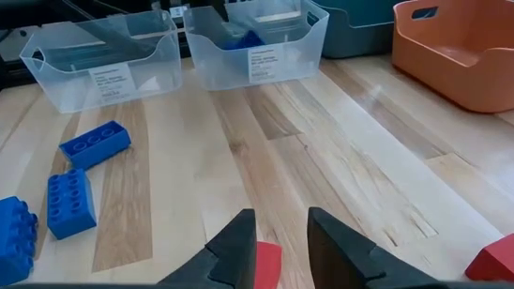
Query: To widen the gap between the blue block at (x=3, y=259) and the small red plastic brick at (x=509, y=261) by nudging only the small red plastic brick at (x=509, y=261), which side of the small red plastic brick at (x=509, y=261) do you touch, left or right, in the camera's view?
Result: Left
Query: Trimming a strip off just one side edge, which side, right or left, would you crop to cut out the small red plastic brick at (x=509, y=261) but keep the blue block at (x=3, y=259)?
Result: Right
